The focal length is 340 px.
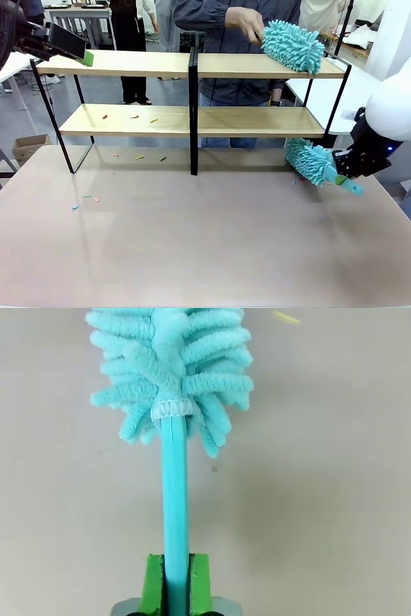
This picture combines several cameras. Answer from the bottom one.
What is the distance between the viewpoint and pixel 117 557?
11.64 inches

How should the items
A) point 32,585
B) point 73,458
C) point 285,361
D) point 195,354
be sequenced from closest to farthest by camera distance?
point 195,354
point 285,361
point 73,458
point 32,585

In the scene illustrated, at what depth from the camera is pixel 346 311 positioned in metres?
0.242

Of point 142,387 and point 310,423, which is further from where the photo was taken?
point 310,423

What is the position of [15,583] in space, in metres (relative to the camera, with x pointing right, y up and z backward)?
(-0.209, -0.132, -0.311)

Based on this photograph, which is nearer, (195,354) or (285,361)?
(195,354)

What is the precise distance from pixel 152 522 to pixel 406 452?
234 millimetres

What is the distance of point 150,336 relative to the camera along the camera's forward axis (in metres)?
0.133

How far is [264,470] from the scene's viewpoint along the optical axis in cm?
27.2

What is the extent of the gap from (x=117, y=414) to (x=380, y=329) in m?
0.234

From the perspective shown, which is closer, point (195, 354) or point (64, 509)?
point (195, 354)

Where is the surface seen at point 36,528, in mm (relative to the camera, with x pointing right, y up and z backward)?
(-165, -64, -296)

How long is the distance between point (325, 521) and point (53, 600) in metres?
0.286

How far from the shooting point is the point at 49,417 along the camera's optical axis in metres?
0.275

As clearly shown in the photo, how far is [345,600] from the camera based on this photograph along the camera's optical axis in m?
0.290

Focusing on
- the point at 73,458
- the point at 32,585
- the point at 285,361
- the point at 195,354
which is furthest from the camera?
the point at 32,585

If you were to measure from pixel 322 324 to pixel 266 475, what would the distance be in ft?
0.439

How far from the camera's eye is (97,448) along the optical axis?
0.910ft

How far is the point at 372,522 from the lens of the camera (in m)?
0.274

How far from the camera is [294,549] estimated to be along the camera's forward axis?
11.13 inches

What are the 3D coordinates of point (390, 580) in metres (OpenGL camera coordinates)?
(0.185, -0.111, -0.283)

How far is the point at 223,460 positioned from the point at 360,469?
11.8cm

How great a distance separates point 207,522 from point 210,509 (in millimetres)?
12
